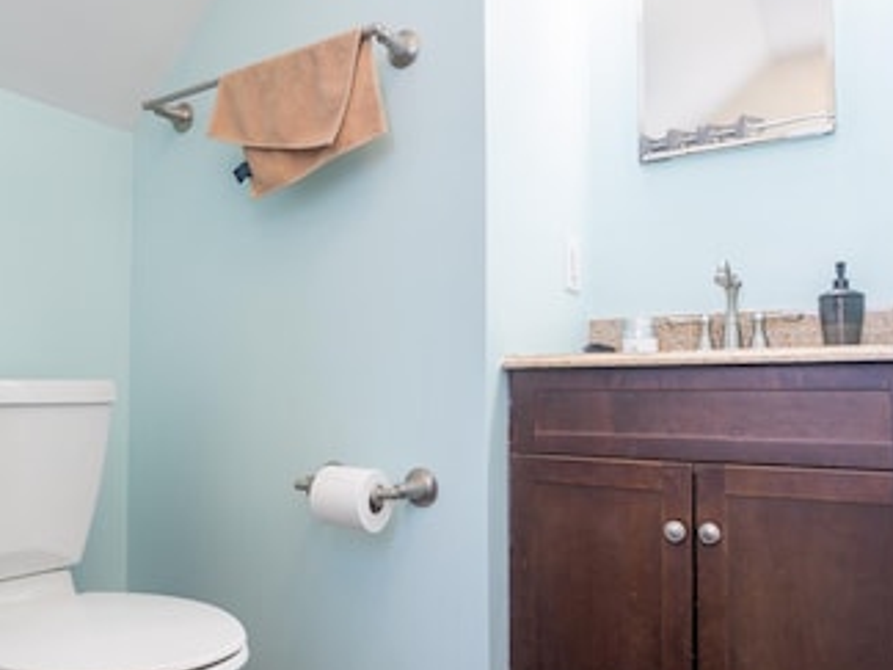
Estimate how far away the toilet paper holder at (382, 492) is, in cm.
137.2
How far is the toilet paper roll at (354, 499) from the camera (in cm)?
136.1
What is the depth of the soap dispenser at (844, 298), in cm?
142.4
